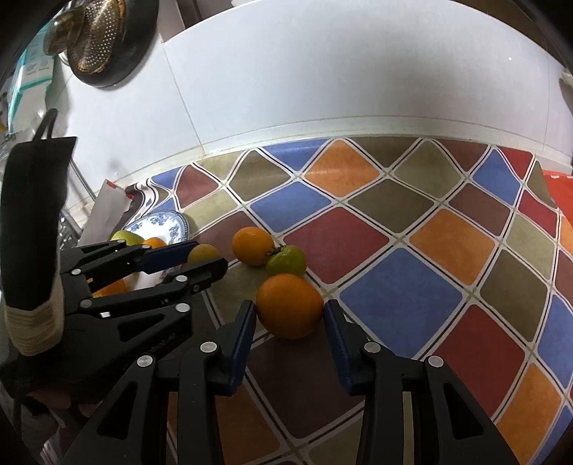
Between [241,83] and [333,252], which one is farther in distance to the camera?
[241,83]

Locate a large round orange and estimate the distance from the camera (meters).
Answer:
(289, 306), 0.115 meters

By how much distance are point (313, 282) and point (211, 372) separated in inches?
4.23

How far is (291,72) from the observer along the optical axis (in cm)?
20.6

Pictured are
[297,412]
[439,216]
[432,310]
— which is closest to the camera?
[297,412]

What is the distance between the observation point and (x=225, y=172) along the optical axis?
11.58 inches

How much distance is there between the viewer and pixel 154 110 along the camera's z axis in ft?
0.830

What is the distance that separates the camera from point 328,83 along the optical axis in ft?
0.688

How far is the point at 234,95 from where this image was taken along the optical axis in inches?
9.30

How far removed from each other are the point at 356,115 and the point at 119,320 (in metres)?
0.302

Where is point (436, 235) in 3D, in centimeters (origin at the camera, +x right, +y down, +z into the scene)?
(12.8, -0.9, 16.2)

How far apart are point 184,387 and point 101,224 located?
16.24 inches

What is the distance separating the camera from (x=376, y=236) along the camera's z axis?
0.584ft

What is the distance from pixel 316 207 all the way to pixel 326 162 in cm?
6.9

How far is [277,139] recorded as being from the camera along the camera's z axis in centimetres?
26.8

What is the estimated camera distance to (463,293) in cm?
12.2

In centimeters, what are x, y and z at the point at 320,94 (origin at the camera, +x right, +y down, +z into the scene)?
(3.8, -18.6, 22.3)

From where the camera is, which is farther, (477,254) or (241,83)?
(241,83)
